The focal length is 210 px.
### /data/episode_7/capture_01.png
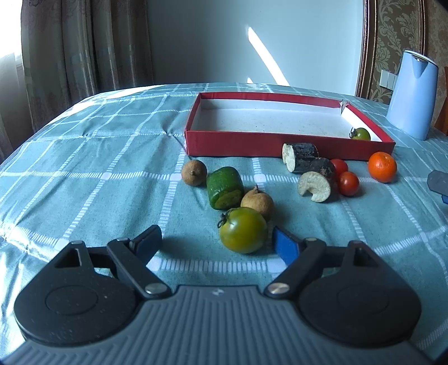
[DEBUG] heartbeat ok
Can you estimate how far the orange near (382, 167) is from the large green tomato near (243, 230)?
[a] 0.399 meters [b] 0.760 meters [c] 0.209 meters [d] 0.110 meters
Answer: c
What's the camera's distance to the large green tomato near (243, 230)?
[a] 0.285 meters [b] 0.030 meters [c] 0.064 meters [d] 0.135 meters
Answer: d
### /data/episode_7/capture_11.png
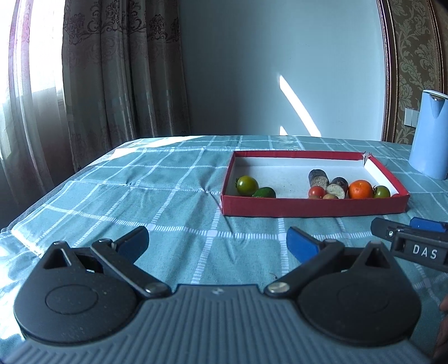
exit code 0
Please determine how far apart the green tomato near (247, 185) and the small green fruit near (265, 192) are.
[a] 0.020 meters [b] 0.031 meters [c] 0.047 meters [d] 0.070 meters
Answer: b
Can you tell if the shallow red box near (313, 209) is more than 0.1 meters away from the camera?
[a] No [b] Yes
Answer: b
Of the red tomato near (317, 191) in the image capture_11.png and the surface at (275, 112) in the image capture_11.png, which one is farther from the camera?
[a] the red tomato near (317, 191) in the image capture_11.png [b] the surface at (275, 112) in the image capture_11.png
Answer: b
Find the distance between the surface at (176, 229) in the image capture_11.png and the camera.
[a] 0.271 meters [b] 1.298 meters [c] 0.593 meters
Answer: a
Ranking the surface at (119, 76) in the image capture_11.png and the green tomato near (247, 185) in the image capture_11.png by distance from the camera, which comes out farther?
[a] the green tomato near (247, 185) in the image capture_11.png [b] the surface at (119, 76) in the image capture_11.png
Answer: b
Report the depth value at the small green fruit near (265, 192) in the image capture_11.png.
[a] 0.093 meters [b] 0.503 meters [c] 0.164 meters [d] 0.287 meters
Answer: d
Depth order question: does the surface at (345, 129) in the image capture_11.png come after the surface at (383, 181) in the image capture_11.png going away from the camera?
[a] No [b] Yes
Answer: b
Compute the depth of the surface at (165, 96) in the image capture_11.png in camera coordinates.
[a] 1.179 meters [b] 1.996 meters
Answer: a
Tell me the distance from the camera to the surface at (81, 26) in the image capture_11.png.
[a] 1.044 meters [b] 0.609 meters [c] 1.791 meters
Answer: b
